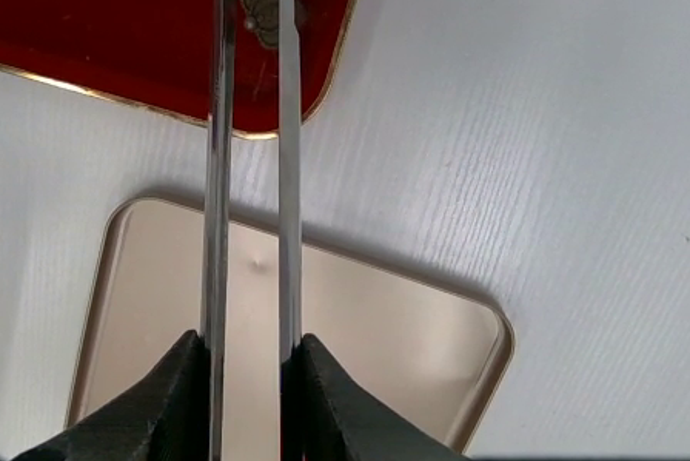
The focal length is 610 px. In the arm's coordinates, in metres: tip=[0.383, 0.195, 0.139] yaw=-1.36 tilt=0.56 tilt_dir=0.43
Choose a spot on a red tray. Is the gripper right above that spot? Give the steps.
Red tray: pixel (96, 6)
Going straight down, the gripper lands at: (293, 222)
Gap right in the image ≈ -0.081 m
Gap up in the image ≈ 0.087 m
Image right, in the arm's axes = (cos(yaw), sin(yaw)) = (cos(-1.36), sin(-1.36)) = (0.209, -0.978)
Image up, in the arm's axes = (-sin(yaw), cos(yaw)) = (0.978, 0.209)
Move = gap right * image right + gap up * image up = -0.081 * (0.209, -0.978) + 0.087 * (0.978, 0.209) = (0.068, 0.097) m
Target = tip + move = (0.383, 0.195) + (0.068, 0.097) = (0.451, 0.292) m
Distance to move = sqrt(0.068^2 + 0.097^2) = 0.118 m
Lined up (within 0.02 m)? 0.118 >= 0.02, so no
